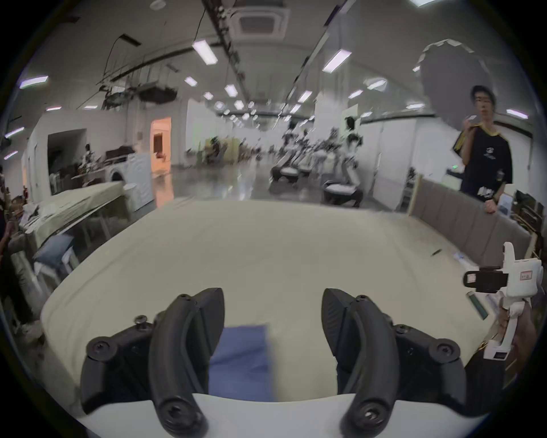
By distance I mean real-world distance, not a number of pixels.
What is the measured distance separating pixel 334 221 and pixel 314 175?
14.510 ft

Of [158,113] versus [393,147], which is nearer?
[393,147]

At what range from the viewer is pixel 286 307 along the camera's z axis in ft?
1.138

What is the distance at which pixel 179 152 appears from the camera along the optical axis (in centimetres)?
578.9

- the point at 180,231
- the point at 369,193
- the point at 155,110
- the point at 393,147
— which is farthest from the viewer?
the point at 155,110

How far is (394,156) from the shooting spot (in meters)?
2.393

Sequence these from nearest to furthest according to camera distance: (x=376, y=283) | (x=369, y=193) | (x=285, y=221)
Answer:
1. (x=376, y=283)
2. (x=285, y=221)
3. (x=369, y=193)

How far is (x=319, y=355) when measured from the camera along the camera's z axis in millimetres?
232

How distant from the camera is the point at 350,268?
0.486 metres

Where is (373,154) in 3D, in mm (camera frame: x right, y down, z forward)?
(2296, -1496, 3084)

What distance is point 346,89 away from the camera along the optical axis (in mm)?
4406

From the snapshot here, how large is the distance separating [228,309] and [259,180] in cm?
411.2

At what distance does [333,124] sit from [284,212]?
19.216 ft

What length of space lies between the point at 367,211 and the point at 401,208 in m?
2.206

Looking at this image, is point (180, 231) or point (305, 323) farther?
point (180, 231)

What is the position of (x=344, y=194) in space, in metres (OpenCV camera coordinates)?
(1.155, -0.418, 2.468)

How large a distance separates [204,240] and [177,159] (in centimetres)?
712.6

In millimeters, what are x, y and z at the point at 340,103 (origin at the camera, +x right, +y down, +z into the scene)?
(2485, -4367, 4712)

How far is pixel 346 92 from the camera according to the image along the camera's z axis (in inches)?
176.31

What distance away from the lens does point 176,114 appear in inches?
199.11

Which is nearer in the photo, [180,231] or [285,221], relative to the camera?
[180,231]

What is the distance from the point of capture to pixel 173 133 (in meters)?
5.394

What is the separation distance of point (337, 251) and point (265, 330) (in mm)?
407
